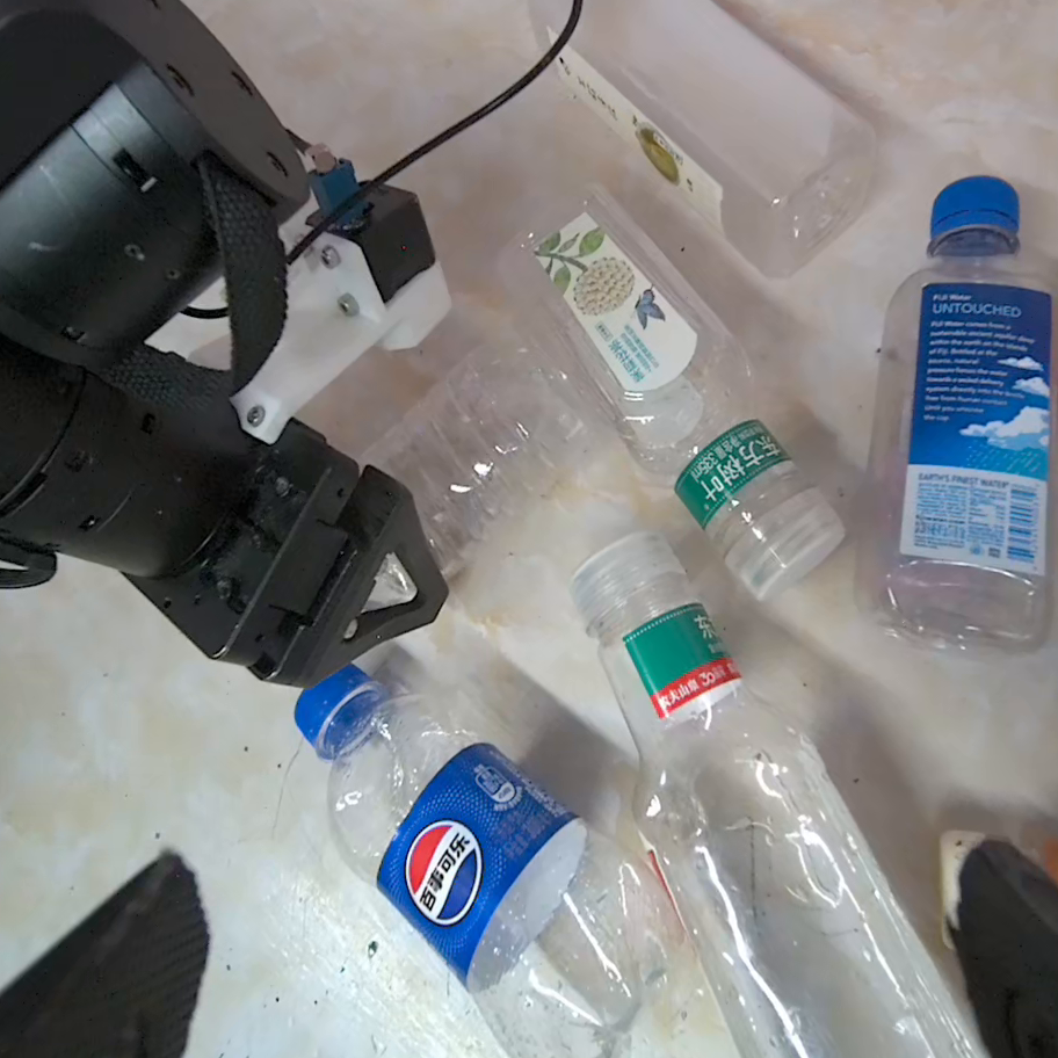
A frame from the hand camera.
Prompt: Spin the picture a full turn in its own plane. Which side of the upright-sided blue-capped bottle at (520, 892) is the white bottle at (953, 549) on then, left or right?
Response: right

Prompt: If the robot finishes with the upright-sided blue-capped bottle at (520, 892) and moves on to the white bottle at (953, 549), is its sideways motion in the image to the right or left?
Response: right

